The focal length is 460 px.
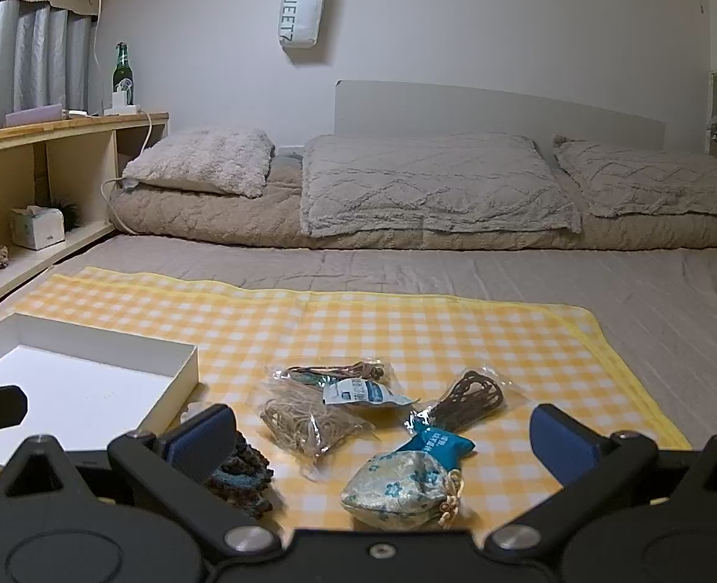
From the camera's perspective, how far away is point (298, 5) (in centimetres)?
110.7

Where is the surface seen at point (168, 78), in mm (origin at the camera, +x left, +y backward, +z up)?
(626, -1279, 687)

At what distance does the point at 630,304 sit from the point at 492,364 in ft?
1.237

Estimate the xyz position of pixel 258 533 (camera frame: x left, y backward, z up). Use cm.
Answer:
(1.5, -5.7, -3.4)

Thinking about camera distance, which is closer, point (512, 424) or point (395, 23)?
point (512, 424)

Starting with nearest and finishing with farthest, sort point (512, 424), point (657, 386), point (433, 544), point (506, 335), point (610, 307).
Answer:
point (433, 544) → point (512, 424) → point (657, 386) → point (506, 335) → point (610, 307)

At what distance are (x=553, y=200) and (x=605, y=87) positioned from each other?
0.594 metres

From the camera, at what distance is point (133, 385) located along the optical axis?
1.625ft

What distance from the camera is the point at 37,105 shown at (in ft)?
3.280

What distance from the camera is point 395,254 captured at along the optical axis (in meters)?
1.013

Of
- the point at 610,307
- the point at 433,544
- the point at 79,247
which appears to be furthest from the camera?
the point at 79,247

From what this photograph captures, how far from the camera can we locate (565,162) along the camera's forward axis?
1.246 meters

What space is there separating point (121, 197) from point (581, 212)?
3.871ft

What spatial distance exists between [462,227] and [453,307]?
36.9 centimetres

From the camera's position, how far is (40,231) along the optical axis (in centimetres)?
84.9

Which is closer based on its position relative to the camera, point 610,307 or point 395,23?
point 610,307

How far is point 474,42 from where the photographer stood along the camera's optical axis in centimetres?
122.4

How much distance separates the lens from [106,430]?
41.1 centimetres

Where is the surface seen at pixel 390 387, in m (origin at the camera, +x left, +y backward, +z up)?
(-0.037, -0.520, -0.112)

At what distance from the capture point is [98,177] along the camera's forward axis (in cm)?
104.2

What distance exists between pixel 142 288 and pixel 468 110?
3.474 ft

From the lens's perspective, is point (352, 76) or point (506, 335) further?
point (352, 76)

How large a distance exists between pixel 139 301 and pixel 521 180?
91.5 centimetres
